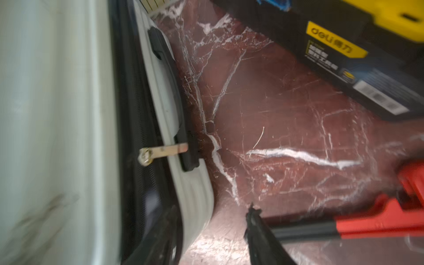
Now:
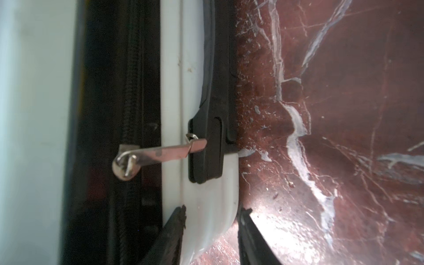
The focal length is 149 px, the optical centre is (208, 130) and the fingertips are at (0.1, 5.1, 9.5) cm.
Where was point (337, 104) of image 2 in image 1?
[229, 132]
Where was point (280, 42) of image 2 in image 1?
[201, 102]
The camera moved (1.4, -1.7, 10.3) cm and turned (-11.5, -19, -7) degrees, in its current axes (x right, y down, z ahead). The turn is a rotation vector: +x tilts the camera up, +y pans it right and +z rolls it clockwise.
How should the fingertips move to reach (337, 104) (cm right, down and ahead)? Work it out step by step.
Match in image 1: (229, 132)
Lens distortion: small
Corrected for the turn = (229, 132) rotated by (11.5, 19, 7) degrees = (286, 106)
Shift in x = 286 - 337 = -51 px
Pixels from centre = 286 - 208 = 78 px
Depth = (focal length × move right - pixels from centre × move ahead) / shift = (149 × 1.4 - 78 × 10.3) / (-51) = (208.6 - 803.4) / (-51) = -594.8 / (-51) = 11.7 cm
Right of the camera = (x - centre x) × depth / focal length = (337 - 208) × 11.7 / 149 = 10.1 cm
Down from the camera = (y - centre y) × depth / focal length = (104 - 130) × 11.7 / 149 = -2.0 cm
From the fingertips = (right, down, depth) - fingertips = (10.1, -2.0, 11.7) - (0.1, 5.1, 9.5) = (10.0, -7.1, 2.2) cm
Would the fingertips close on that exact spot? no
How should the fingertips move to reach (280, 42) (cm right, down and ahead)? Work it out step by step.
Match in image 1: (201, 102)
Lens distortion: small, but non-square pixels can throw off triangulation
Depth by eye ≈ 14.6 cm
Right of the camera ≈ 7.1 cm
Down from the camera ≈ -8.1 cm
From the fingertips = (right, down, depth) - fingertips = (7.1, -8.1, 14.6) - (0.1, 5.1, 9.5) = (7.0, -13.2, 5.1) cm
Would the fingertips close on that exact spot? no
